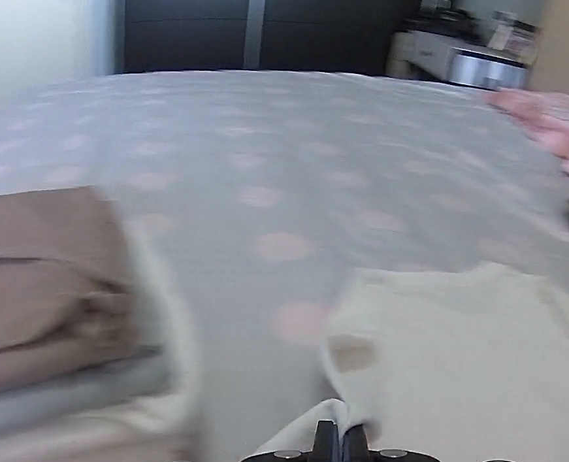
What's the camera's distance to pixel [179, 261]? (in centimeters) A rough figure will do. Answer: 59
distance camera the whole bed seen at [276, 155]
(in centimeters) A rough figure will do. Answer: 90
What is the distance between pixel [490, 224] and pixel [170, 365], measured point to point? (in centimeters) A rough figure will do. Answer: 62
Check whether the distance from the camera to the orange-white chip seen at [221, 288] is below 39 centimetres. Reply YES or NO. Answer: Not in the image
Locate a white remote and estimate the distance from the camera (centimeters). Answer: No white remote visible
